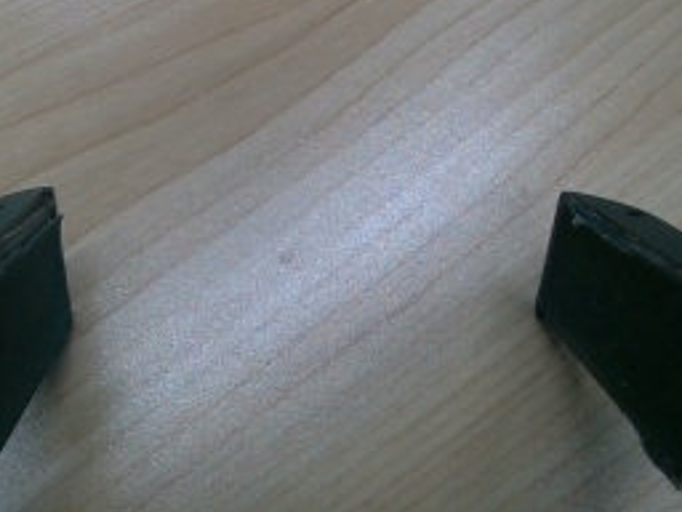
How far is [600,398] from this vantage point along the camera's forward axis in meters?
0.106

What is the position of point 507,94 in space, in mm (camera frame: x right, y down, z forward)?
(35, -34, 127)

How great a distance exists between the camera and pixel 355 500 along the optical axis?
94mm

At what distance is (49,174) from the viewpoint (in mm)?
106

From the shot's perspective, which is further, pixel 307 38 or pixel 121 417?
pixel 307 38

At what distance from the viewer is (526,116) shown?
0.126m

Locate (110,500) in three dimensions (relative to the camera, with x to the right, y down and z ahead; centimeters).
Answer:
(-3.6, 3.8, 8.8)

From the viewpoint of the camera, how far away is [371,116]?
121 millimetres

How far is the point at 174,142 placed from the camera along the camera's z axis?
0.367ft

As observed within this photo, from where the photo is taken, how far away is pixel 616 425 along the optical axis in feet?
0.342

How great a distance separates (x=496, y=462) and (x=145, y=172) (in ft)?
0.266

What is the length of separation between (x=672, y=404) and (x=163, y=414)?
2.84 inches

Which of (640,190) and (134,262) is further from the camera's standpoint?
(640,190)

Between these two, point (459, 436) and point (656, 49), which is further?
point (656, 49)

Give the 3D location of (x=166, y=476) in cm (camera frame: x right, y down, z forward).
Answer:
(-2.8, 3.5, 9.0)

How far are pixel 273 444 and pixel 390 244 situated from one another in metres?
0.042

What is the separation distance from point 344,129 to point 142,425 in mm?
68

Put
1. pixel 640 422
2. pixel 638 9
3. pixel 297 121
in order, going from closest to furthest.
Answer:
pixel 640 422, pixel 297 121, pixel 638 9

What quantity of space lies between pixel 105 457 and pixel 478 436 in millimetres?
61

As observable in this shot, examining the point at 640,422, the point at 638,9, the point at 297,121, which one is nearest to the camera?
the point at 640,422

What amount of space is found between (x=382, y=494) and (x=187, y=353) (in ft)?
0.128

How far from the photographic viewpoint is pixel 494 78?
5.05 inches

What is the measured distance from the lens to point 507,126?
124mm
